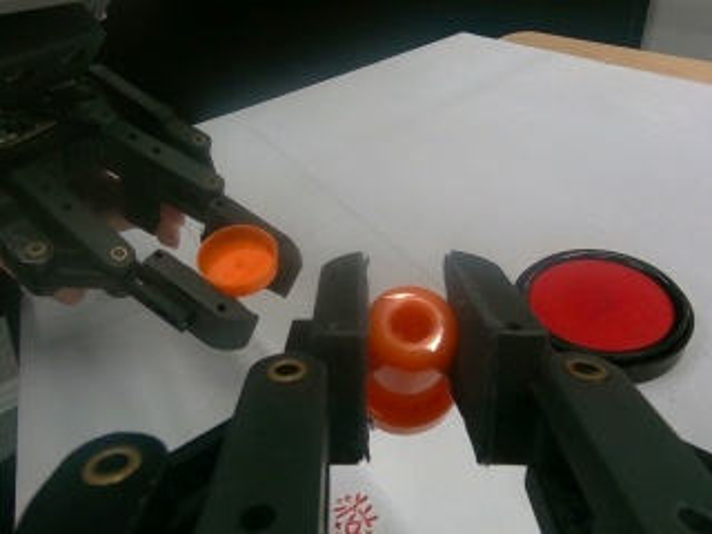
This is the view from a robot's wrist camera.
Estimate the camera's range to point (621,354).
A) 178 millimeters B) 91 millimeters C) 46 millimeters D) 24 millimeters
A
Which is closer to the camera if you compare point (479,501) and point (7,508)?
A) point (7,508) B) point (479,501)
B
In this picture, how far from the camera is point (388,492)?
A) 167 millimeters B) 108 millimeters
A
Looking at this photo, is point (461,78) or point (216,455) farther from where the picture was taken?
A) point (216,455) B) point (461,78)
B
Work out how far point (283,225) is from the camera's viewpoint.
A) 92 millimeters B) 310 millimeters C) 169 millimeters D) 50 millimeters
B
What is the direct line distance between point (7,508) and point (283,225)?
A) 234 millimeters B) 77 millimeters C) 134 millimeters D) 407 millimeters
A
